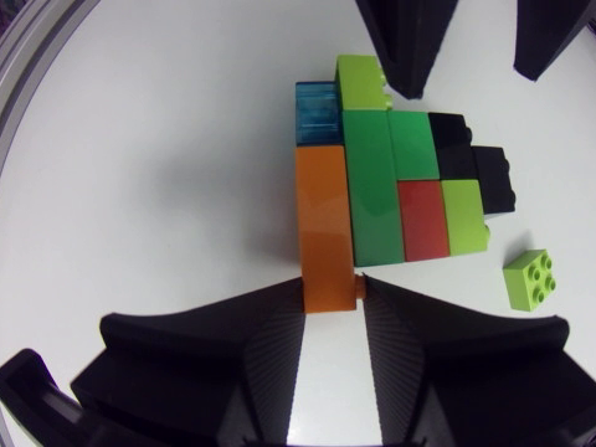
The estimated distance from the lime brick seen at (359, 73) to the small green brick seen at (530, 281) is 0.155 m.
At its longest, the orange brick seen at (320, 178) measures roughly 0.062 m.
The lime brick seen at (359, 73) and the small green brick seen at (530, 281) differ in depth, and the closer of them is the lime brick.
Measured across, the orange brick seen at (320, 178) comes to 0.019 m.
